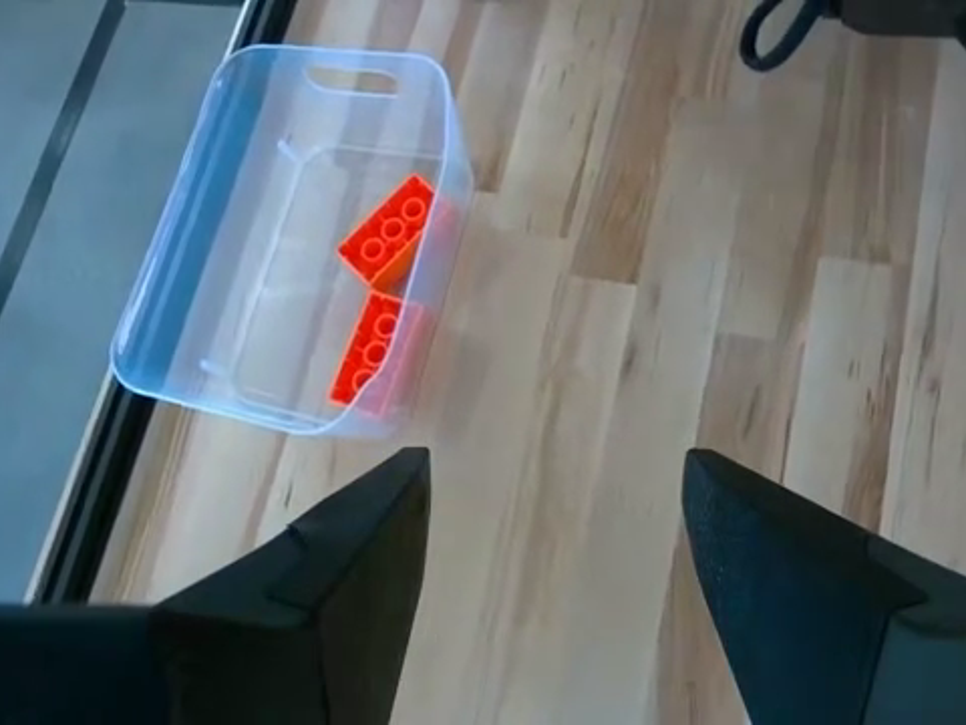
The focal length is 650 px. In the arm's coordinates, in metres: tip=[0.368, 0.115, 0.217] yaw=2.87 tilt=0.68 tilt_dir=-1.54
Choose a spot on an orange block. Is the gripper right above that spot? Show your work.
Orange block: at (379, 248)
Where the gripper would land: (640, 535)
Error right in the picture ≈ -0.133 m
Error up in the picture ≈ 0.157 m
Picture right, in the arm's axes = (cos(yaw), sin(yaw)) = (cos(2.87), sin(2.87)) = (-0.963, 0.268)
Picture up, in the arm's axes = (-sin(yaw), cos(yaw)) = (-0.268, -0.963)
Move = error right × picture right + error up × picture up = -0.133 × (-0.963, 0.268) + 0.157 × (-0.268, -0.963) = (0.086, -0.187) m
New position = tip + move = (0.368, 0.115) + (0.086, -0.187) = (0.454, -0.072) m
Distance to move = √(0.086² + (-0.187)²) = 0.206 m
Lined up (within 0.02 m)? 0.206 ≥ 0.02, so no
